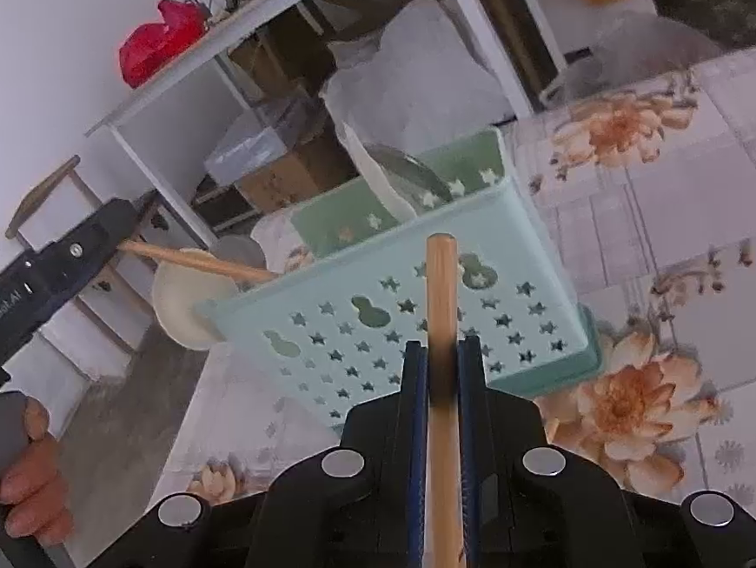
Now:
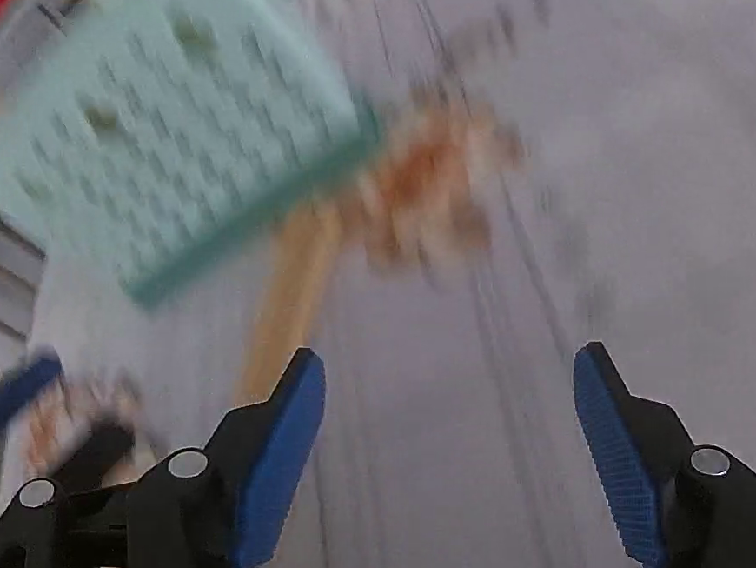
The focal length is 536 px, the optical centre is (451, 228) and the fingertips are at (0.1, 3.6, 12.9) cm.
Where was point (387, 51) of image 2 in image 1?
[604, 262]
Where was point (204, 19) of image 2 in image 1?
[493, 267]
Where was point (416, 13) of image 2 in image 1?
[632, 227]
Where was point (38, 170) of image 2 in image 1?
[292, 333]
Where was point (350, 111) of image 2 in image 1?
[585, 345]
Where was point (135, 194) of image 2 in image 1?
[378, 367]
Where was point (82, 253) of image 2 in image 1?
[307, 394]
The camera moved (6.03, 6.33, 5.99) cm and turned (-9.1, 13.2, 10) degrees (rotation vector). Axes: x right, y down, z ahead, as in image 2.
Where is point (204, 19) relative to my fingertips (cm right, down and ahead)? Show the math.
Match in image 1: (493, 267)
Lens distortion: too large to triangulate
Depth ≈ 19.2 cm
Right of the camera ≈ -10.2 cm
Down from the camera ≈ -8.6 cm
From the fingertips = (right, down, depth) − fingertips = (-10.2, -8.6, 19.2) − (0.1, 3.6, 12.9) = (-10.3, -12.2, 6.3) cm
Is that point where the fingertips would close? no
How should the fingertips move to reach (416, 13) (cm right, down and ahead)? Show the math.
Match in image 1: (632, 227)
Lens distortion: too large to triangulate
Depth ≈ 33.1 cm
Right of the camera ≈ -2.3 cm
Down from the camera ≈ -14.1 cm
From the fingertips = (right, down, depth) − fingertips = (-2.3, -14.1, 33.1) − (0.1, 3.6, 12.9) = (-2.4, -17.7, 20.2) cm
Is that point where the fingertips would close? no
